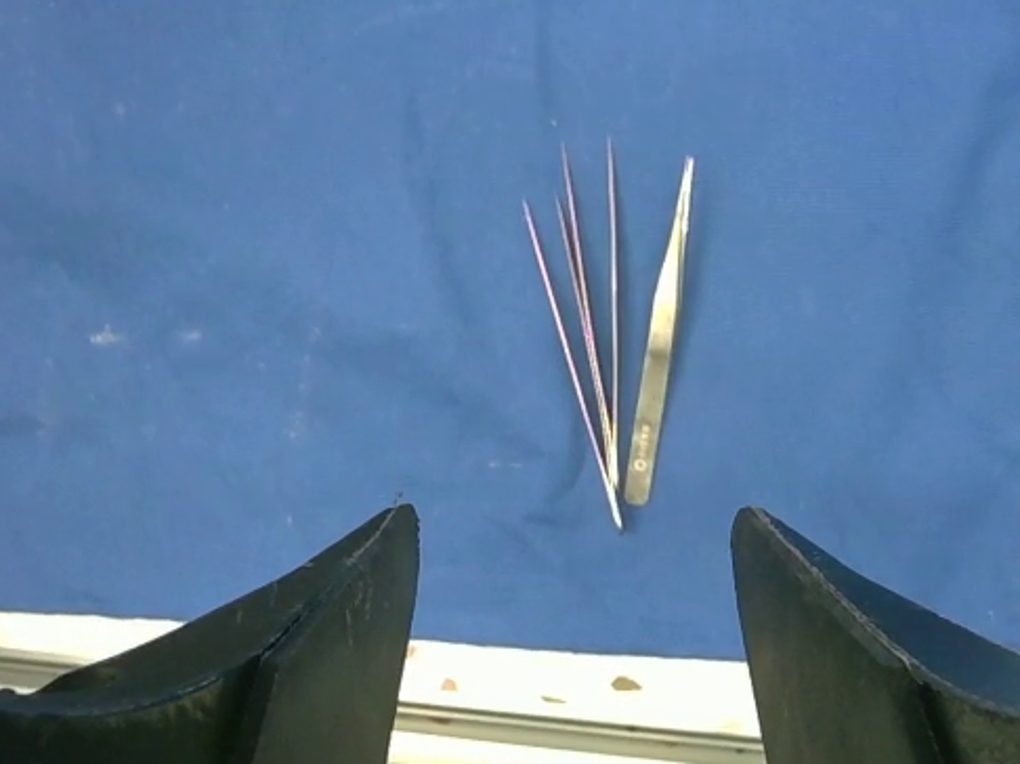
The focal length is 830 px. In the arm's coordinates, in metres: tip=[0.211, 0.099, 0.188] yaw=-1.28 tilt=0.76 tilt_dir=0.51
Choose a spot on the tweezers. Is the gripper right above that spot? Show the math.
Tweezers: at (660, 347)
Going straight down, the gripper lands at: (669, 411)
Error right in the picture ≈ -0.003 m
Error up in the picture ≈ 0.025 m
Picture right, in the arm's axes = (cos(yaw), sin(yaw)) = (cos(-1.28), sin(-1.28)) = (0.287, -0.958)
Picture up, in the arm's axes = (-sin(yaw), cos(yaw)) = (0.958, 0.287)
Move = error right * picture right + error up * picture up = -0.003 * (0.287, -0.958) + 0.025 * (0.958, 0.287) = (0.023, 0.010) m
Target = tip + move = (0.211, 0.099) + (0.023, 0.010) = (0.234, 0.109) m
Length of the move = sqrt(0.023^2 + 0.010^2) = 0.025 m
Lined up (within 0.02 m)? 0.025 >= 0.02, so no
